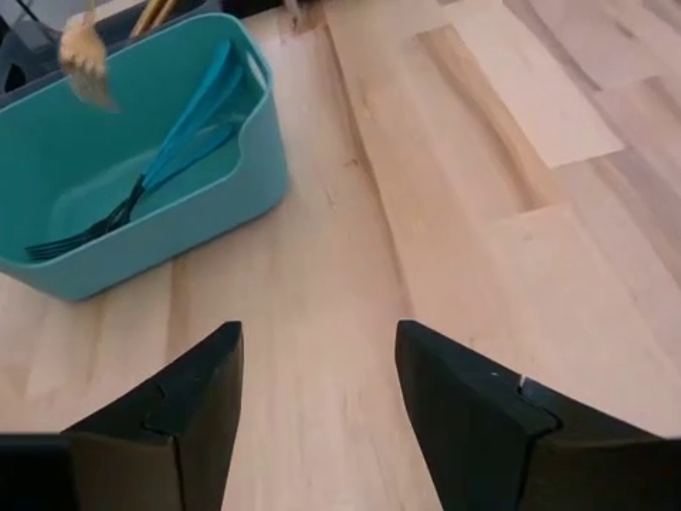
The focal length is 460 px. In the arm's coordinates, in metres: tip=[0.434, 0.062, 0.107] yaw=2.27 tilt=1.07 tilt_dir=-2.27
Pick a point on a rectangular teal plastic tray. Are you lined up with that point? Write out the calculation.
Rectangular teal plastic tray: at (244, 156)
Going straight down, the gripper lands at: (387, 466)
Offset right in the picture ≈ -0.047 m
Offset up in the picture ≈ 0.146 m
Picture right, in the arm's axes = (cos(yaw), sin(yaw)) = (cos(2.27), sin(2.27)) = (-0.644, 0.765)
Picture up, in the arm's axes = (-sin(yaw), cos(yaw)) = (-0.765, -0.644)
Move = offset right × picture right + offset up × picture up = -0.047 × (-0.644, 0.765) + 0.146 × (-0.765, -0.644) = (-0.081, -0.130) m
Target = tip + move = (0.434, 0.062) + (-0.081, -0.130) = (0.353, -0.068) m
Distance to move = √((-0.081)² + (-0.130)²) = 0.153 m
Lined up (within 0.02 m)? 0.153 ≥ 0.02, so no
